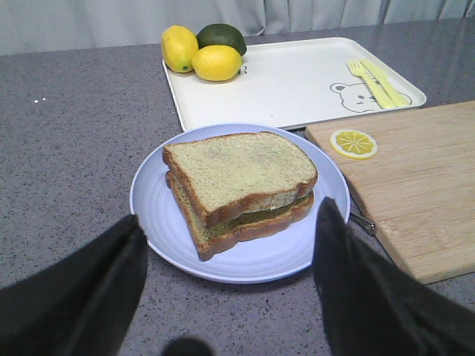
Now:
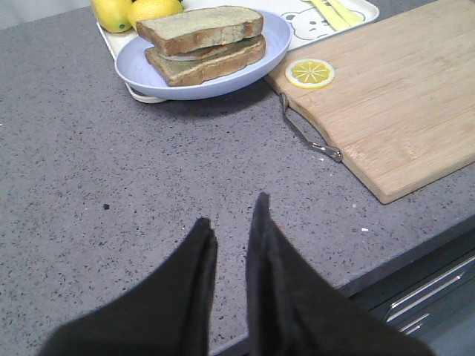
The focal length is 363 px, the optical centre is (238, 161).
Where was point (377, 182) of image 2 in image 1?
[408, 264]
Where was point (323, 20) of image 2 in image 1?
[371, 96]
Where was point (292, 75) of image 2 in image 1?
[336, 142]
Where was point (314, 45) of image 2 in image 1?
[360, 118]
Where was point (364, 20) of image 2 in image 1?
[411, 104]
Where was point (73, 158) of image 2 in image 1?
[119, 179]
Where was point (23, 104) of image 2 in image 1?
[82, 120]
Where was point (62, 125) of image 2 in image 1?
[114, 146]
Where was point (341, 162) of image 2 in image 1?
[373, 235]
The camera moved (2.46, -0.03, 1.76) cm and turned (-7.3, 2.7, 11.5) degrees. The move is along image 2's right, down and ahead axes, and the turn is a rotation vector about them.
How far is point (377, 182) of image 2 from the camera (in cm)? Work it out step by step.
Match in image 1: (408, 264)
Lens distortion: small
Without the rotation = (408, 264) rotated by (7.3, -2.7, -11.5) degrees = (396, 182)
Parallax in x = 396 - 377 = 19 px
Pixels from centre = 396 - 238 = 158 px
Depth = (focal length * move right - pixels from centre * move ahead) / parallax = (363 * 2.46 - 158 * 1.76) / 19 = (892.98 - 278.08) / 19 = 614.9 / 19 = 32.4 cm
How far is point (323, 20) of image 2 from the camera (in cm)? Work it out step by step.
Match in image 1: (371, 96)
Lens distortion: small
Without the rotation = (371, 96) rotated by (7.3, -2.7, -11.5) degrees = (336, 24)
Parallax in x = 336 - 323 = 13 px
Pixels from centre = 336 - 238 = 98 px
Depth = (focal length * move right - pixels from centre * move ahead) / parallax = (363 * 2.46 - 98 * 1.76) / 13 = (892.98 - 172.48) / 13 = 720.5 / 13 = 55.4 cm
